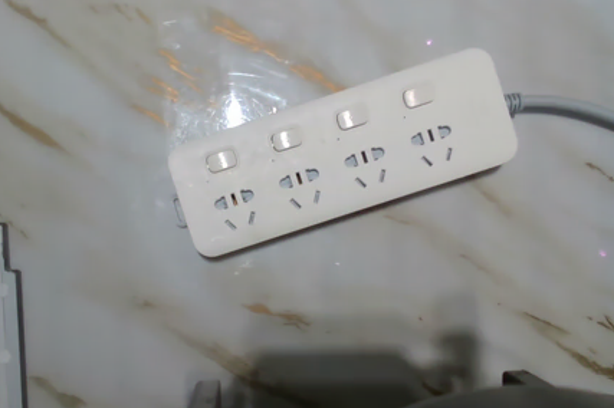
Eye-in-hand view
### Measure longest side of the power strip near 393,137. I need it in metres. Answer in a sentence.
It's about 0.205 m long.

